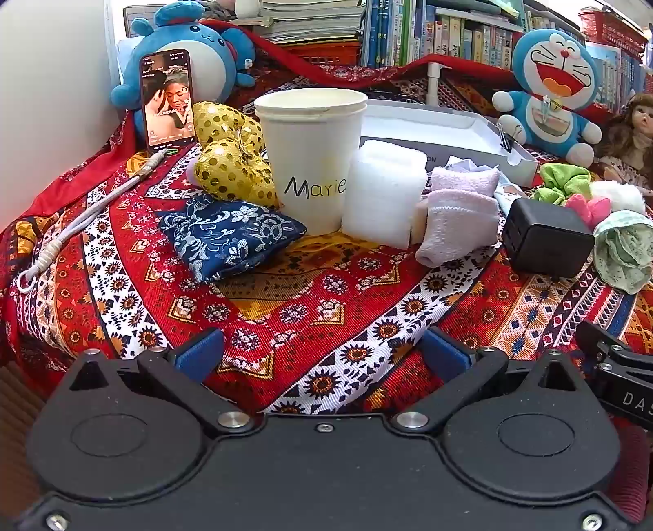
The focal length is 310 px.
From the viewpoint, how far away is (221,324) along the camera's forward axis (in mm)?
159

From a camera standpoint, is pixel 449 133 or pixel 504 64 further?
pixel 504 64

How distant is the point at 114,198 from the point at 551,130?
2.140ft

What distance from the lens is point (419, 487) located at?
40 mm

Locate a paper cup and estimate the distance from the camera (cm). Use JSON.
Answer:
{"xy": [314, 151], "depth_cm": 17.7}

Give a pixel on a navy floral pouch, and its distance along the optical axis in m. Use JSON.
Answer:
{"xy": [229, 237], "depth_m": 0.172}

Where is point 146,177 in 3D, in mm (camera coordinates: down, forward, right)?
(-97, 314, -215)

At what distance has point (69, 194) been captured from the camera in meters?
0.280

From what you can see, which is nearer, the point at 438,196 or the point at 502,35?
the point at 438,196

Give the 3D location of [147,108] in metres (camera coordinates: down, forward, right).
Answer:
(-0.217, 0.350, -0.258)

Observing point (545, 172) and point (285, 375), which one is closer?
point (285, 375)

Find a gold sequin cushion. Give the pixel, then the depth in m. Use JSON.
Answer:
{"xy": [233, 155], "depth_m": 0.204}

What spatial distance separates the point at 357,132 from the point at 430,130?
310mm

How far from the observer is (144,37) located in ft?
1.223

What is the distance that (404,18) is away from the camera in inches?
17.92

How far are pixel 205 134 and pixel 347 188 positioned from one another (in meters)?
0.130

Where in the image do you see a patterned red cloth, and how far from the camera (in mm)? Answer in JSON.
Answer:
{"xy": [327, 302], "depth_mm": 169}

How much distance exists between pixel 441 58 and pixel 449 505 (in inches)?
24.85

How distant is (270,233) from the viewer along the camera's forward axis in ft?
0.593

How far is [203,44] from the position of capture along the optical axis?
15.01 inches

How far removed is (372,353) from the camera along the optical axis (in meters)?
0.145

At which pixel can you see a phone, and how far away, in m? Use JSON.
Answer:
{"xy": [167, 98], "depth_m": 0.360}
